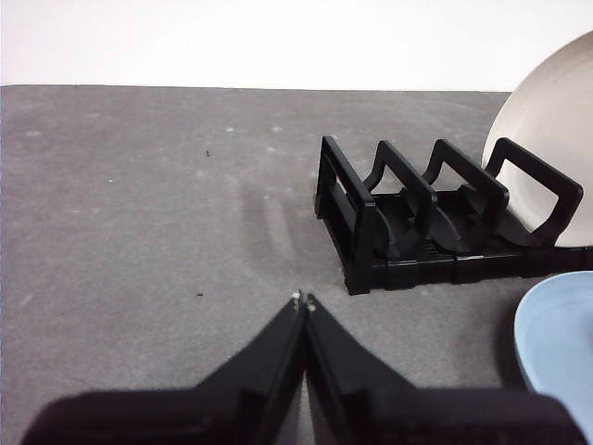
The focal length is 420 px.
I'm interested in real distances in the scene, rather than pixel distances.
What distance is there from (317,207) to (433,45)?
1.697ft

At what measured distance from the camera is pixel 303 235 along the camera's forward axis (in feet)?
1.217

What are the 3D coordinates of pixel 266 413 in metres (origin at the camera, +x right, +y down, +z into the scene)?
(-0.006, 0.033, 0.073)

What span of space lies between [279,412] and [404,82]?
786 millimetres

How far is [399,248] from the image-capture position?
1.040ft

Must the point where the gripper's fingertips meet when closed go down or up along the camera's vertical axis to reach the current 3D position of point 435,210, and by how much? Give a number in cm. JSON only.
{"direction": "up", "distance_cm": 3.8}

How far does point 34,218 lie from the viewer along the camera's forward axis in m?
0.361

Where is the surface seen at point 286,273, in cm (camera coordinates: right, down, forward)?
(-1.3, 3.9, 32.6)

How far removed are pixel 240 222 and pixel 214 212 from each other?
2.9cm

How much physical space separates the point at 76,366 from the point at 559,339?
306 millimetres

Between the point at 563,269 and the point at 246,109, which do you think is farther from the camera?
the point at 246,109

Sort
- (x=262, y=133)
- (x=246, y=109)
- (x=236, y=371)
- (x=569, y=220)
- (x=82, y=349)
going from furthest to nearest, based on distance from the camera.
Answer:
(x=246, y=109), (x=262, y=133), (x=569, y=220), (x=82, y=349), (x=236, y=371)

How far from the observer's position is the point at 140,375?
0.241m

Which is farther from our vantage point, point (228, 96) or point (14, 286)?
point (228, 96)

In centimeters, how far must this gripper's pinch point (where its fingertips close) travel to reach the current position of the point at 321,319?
1.5

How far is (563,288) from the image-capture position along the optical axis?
0.306 m

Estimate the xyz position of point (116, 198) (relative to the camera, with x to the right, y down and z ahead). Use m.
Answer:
(-0.176, -0.023, 0.397)

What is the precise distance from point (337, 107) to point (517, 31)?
0.379 m

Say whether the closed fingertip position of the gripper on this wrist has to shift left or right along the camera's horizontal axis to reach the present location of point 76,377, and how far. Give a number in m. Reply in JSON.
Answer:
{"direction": "left", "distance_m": 0.128}

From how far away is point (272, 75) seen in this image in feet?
2.419

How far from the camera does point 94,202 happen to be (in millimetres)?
388

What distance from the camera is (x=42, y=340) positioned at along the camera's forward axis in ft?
0.841

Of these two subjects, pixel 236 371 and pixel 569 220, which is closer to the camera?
pixel 236 371

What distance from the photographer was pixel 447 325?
294 millimetres

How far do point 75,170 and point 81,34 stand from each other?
13.33 inches

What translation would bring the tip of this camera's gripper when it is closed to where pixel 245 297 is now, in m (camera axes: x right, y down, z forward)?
(-0.043, 0.023, 0.178)

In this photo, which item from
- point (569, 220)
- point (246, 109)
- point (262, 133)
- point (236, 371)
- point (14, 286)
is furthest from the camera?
point (246, 109)
